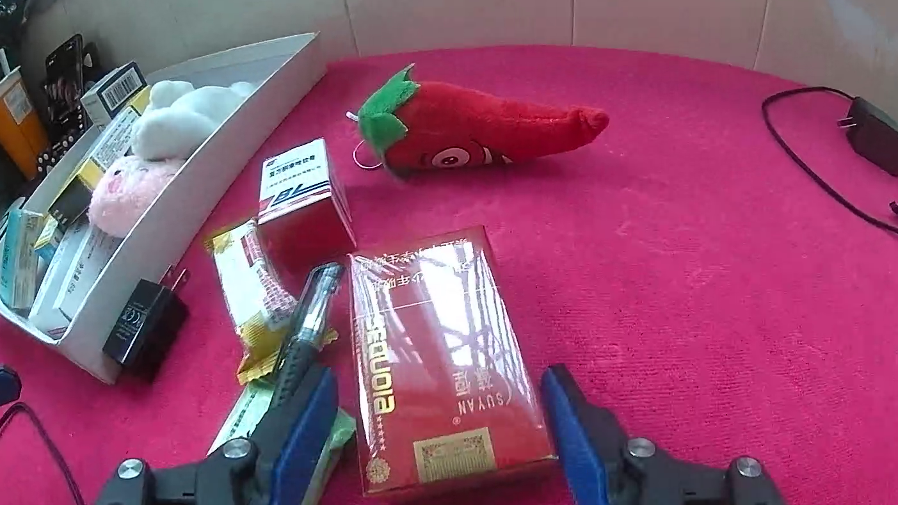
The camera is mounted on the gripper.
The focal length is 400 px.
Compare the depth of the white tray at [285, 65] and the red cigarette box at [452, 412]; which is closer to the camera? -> the red cigarette box
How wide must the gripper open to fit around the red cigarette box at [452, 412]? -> 4.7 cm
